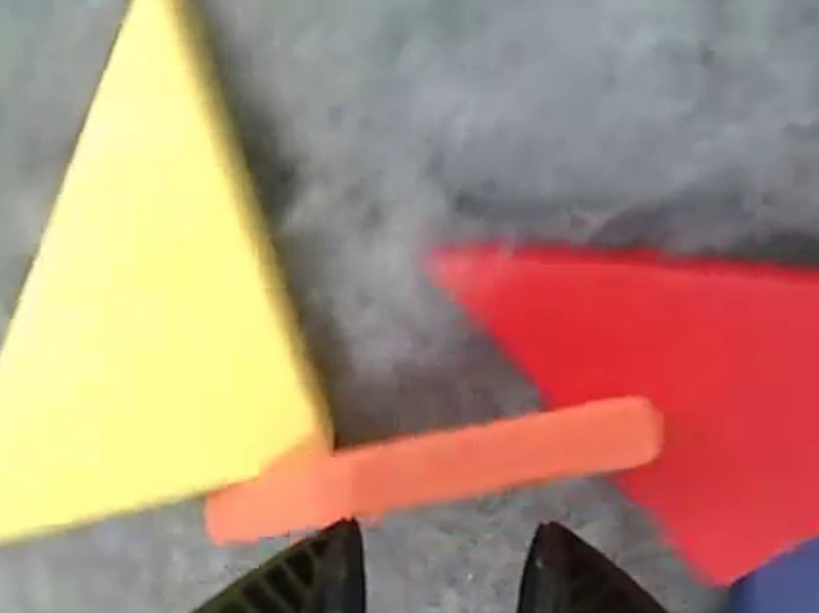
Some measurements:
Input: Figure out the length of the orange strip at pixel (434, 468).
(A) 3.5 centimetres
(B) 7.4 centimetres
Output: (B) 7.4 centimetres
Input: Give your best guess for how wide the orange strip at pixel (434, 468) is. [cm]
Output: 1.1 centimetres.
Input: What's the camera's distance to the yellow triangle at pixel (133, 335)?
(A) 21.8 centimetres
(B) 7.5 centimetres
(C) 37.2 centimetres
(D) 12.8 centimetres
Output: (D) 12.8 centimetres
